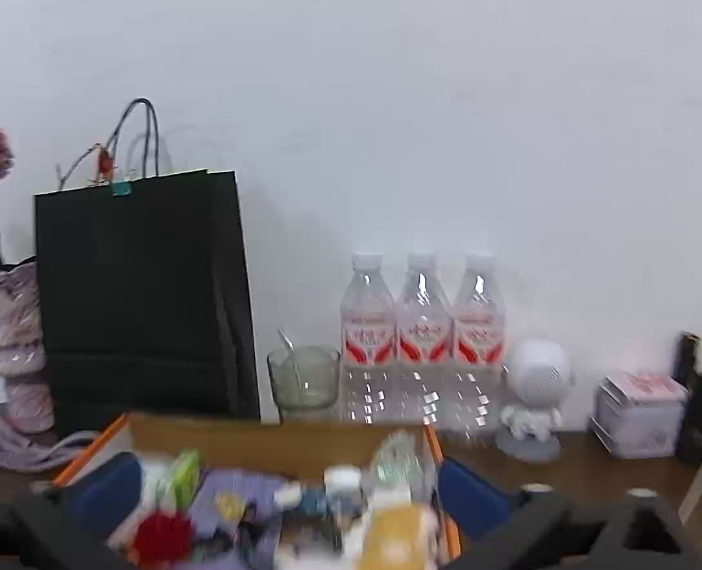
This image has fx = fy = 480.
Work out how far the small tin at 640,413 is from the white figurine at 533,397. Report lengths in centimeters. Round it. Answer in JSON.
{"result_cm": 14}
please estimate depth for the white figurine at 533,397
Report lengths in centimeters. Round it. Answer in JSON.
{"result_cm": 50}
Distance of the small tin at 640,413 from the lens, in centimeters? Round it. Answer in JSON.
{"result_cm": 48}
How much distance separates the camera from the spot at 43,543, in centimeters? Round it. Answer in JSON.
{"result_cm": 6}
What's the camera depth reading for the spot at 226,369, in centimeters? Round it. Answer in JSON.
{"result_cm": 48}
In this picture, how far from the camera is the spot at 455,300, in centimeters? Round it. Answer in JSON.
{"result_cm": 54}
